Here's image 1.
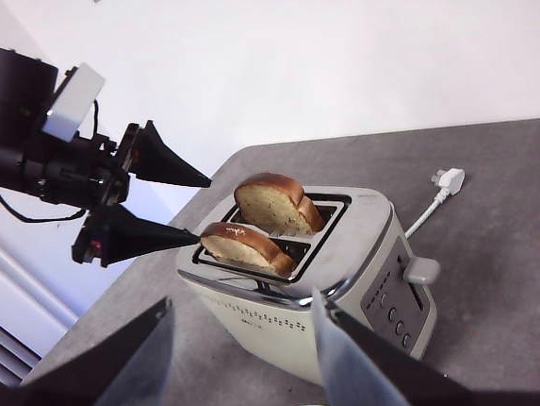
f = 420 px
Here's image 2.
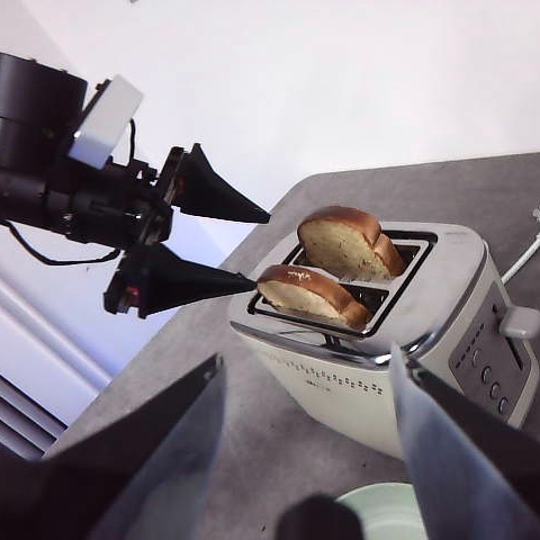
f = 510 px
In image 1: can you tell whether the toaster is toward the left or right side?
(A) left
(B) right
(B)
